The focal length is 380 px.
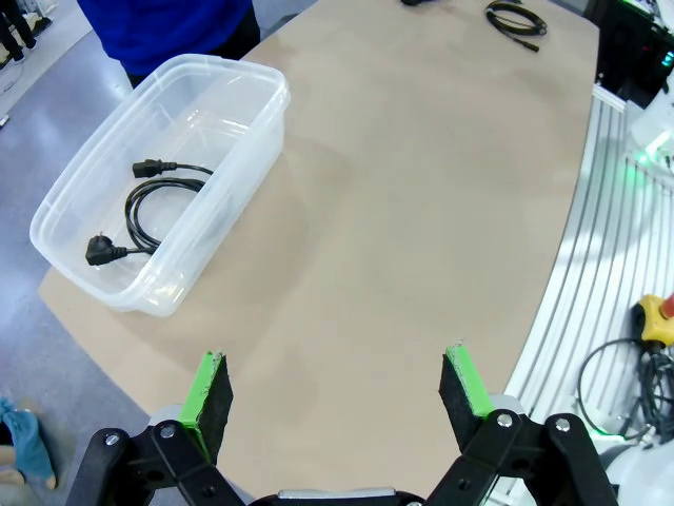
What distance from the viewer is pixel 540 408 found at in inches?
19.47

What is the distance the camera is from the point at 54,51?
90.52 inches

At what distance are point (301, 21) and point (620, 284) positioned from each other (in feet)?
2.60

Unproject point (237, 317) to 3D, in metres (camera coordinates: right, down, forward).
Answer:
(-0.111, 0.066, 0.419)

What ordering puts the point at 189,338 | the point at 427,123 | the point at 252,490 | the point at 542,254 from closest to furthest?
1. the point at 252,490
2. the point at 189,338
3. the point at 542,254
4. the point at 427,123

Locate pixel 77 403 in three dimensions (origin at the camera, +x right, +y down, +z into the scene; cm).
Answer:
(-104.4, 58.1, 121.9)

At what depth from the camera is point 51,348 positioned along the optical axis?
4.301 feet

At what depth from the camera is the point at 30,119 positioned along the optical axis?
194.3cm

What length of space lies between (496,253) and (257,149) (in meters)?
0.31

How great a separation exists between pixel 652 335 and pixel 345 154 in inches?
22.82

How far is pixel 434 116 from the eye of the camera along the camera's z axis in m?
0.54

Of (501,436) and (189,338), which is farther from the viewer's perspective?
(189,338)

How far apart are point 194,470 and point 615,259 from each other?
76.1 cm

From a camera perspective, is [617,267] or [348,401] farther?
[617,267]

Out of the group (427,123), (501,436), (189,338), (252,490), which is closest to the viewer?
(501,436)

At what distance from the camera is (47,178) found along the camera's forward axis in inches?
66.71

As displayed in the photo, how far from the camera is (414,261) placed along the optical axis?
0.44 m

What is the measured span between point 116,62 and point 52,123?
60.5 centimetres

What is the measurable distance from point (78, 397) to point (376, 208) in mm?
1468

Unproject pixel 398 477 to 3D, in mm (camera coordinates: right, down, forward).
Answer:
(64, 222, 343)

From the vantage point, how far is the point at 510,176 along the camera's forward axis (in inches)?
19.21

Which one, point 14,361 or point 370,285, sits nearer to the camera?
point 370,285

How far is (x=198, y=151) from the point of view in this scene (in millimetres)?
509
